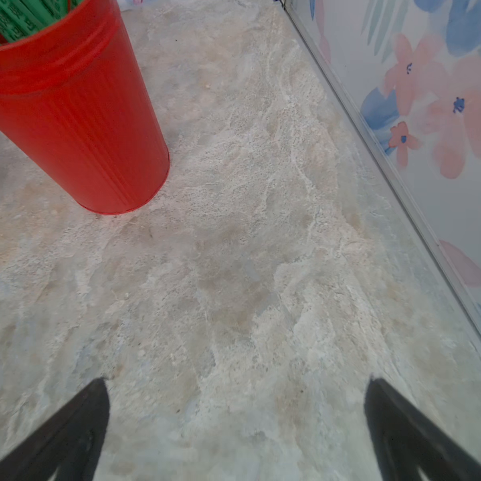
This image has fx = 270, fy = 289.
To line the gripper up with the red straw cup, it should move 4.0 inches left and 3.6 inches up.
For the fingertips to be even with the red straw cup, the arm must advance 3.9 inches.
